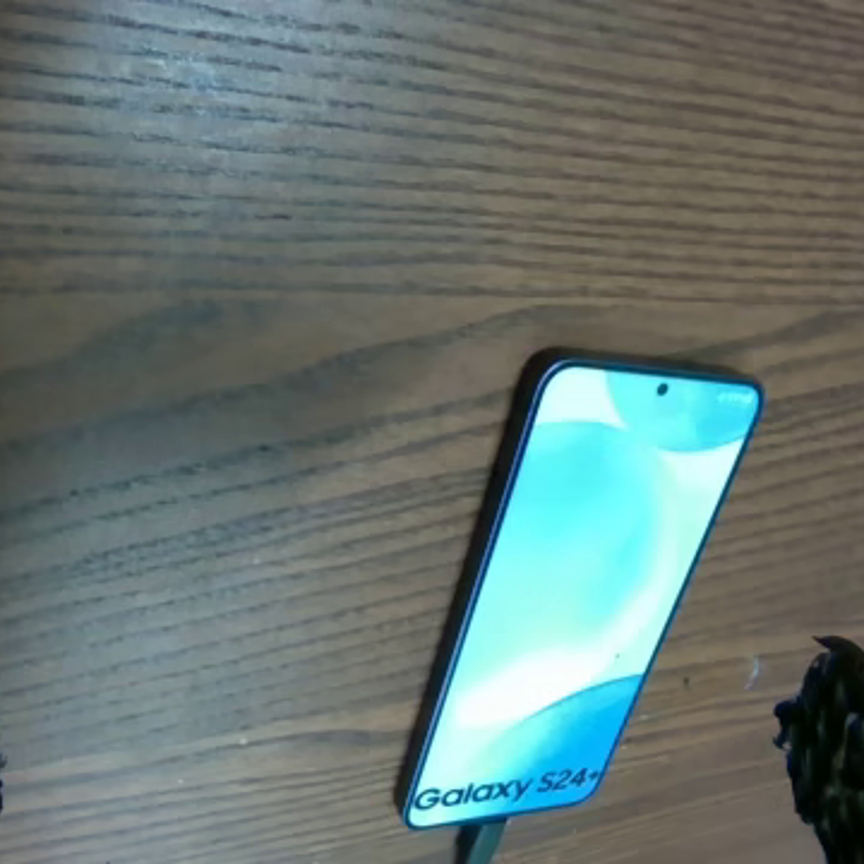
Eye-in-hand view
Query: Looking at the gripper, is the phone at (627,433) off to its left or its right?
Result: Right
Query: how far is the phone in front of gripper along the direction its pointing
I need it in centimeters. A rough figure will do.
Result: Approximately 11 centimetres
